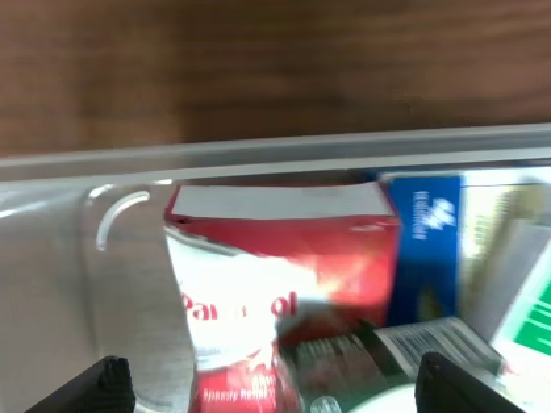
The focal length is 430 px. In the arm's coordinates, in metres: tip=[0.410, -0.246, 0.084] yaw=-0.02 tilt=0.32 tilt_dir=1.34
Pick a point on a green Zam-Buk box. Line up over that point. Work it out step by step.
Green Zam-Buk box: at (346, 403)
Going straight down, the gripper lands at: (253, 318)
Offset right in the image ≈ 0.024 m
Offset up in the image ≈ -0.017 m
Image right, in the arm's axes = (cos(yaw), sin(yaw)) = (cos(-0.02), sin(-0.02)) = (1.000, -0.020)
Image up, in the arm's axes = (-sin(yaw), cos(yaw)) = (0.020, 1.000)
Move = offset right × image right + offset up × image up = 0.024 × (1.000, -0.020) + (-0.017) × (0.020, 1.000) = (0.024, -0.017) m
Goal = tip + move = (0.410, -0.246) + (0.024, -0.017) = (0.434, -0.263) m
Distance to move = √(0.024² + (-0.017)²) = 0.029 m
Lined up before moving (within 0.02 m)? 0.029 ≥ 0.02, so no
